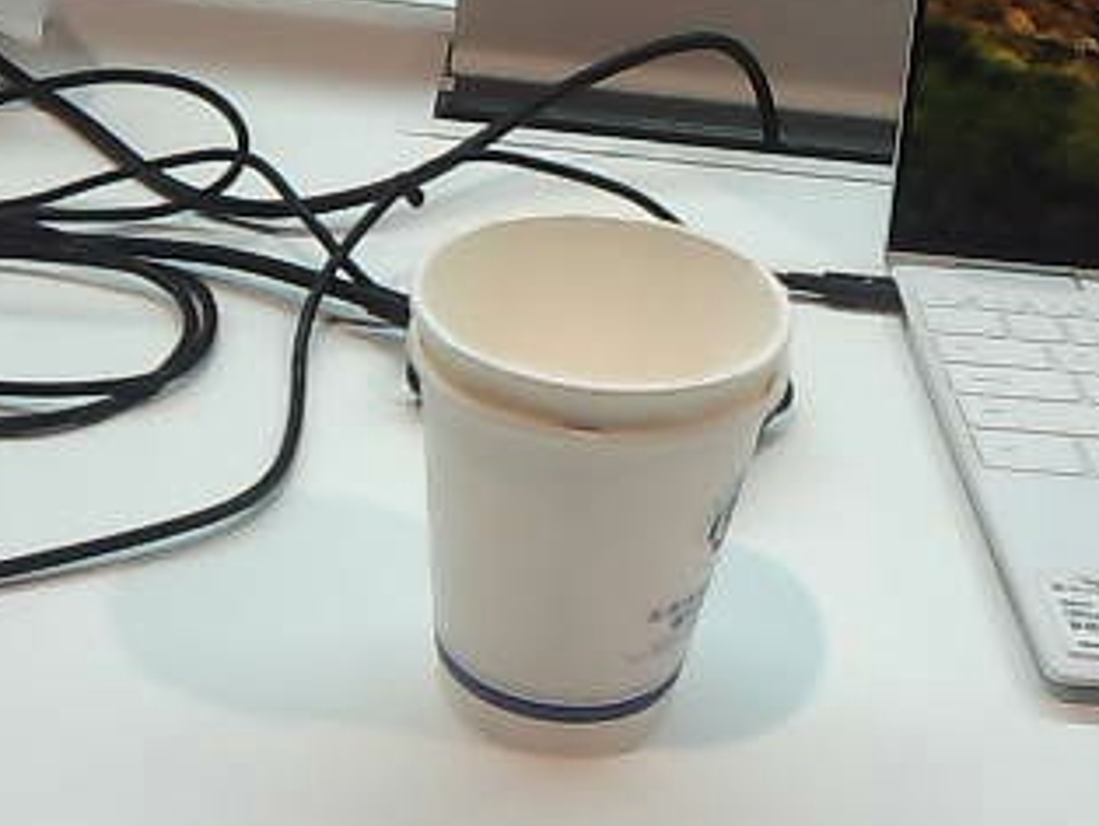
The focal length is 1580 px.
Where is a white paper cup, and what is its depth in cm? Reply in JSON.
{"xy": [593, 474], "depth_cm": 28.5}
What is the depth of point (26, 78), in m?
0.596
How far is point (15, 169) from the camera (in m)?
0.540
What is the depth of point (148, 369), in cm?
44.1
